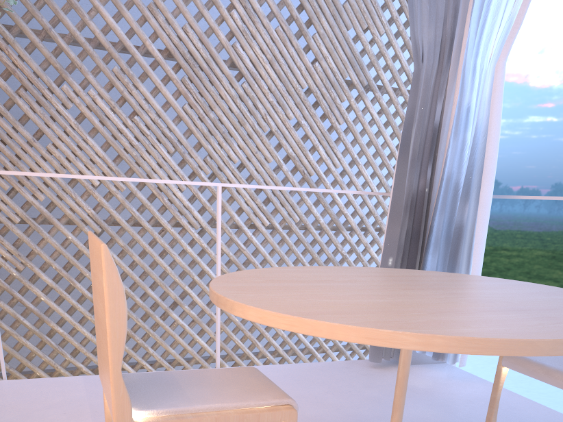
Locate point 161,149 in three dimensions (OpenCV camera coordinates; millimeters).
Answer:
(-604, -285, 3155)

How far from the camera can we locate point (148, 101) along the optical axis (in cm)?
313

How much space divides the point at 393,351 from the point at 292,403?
1073 mm

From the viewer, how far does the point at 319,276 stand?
0.98 m

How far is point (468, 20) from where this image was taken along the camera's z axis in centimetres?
168

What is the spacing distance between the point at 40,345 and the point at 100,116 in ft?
3.78

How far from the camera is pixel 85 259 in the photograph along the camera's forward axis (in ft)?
13.8

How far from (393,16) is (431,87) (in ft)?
7.30

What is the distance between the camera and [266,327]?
140 inches

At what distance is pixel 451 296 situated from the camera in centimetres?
83

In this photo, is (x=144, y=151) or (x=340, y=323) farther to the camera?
(x=144, y=151)

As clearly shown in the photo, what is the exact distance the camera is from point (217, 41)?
455 cm

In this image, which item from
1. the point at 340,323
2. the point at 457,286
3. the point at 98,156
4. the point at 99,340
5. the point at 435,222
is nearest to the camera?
the point at 340,323

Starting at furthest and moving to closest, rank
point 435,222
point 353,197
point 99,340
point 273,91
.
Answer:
point 353,197 > point 273,91 > point 435,222 > point 99,340

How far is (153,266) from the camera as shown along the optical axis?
320 cm

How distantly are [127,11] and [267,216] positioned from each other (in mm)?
1132

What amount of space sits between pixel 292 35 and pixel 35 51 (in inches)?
67.5

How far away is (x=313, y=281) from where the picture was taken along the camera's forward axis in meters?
0.91

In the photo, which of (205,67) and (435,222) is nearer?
(435,222)

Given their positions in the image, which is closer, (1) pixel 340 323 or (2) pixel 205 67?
(1) pixel 340 323

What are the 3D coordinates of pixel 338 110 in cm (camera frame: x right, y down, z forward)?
(32, -52, 363)

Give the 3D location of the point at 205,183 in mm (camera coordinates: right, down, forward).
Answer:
(-194, -63, 1565)

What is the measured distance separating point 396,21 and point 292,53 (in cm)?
69
